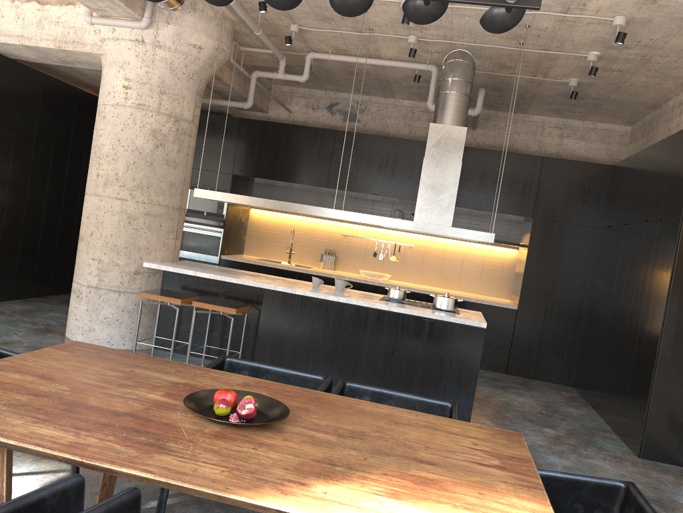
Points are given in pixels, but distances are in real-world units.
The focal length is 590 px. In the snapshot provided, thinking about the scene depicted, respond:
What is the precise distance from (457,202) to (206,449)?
669 centimetres

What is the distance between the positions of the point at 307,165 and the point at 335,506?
23.5 feet

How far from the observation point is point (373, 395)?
335cm

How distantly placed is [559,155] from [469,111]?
2.68 metres

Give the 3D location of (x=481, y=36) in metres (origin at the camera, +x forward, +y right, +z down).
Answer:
(6.11, 1.44, -2.27)

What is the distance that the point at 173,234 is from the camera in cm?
648

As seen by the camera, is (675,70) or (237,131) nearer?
(675,70)

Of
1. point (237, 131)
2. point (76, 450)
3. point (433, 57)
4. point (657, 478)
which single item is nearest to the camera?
point (76, 450)

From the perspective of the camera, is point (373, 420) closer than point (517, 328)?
Yes

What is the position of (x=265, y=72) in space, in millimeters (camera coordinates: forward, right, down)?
(7423, -958, -2306)

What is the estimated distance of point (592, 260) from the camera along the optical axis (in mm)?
7932

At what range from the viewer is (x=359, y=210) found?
951 cm

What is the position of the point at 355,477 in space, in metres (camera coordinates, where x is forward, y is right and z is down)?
(2.01, 0.05, 0.75)

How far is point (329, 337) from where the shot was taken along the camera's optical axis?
5.77m

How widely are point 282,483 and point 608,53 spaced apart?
19.0 feet

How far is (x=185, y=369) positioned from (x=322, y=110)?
7229 mm

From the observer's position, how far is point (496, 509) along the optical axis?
6.35ft

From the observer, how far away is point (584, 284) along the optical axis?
795 centimetres

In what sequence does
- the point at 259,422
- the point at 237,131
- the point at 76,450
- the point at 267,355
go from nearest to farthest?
the point at 76,450
the point at 259,422
the point at 267,355
the point at 237,131

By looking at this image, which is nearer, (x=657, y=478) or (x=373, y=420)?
(x=373, y=420)

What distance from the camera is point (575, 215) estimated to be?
796 centimetres

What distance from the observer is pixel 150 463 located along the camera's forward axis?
1.87m

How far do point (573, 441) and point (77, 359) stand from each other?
447 centimetres
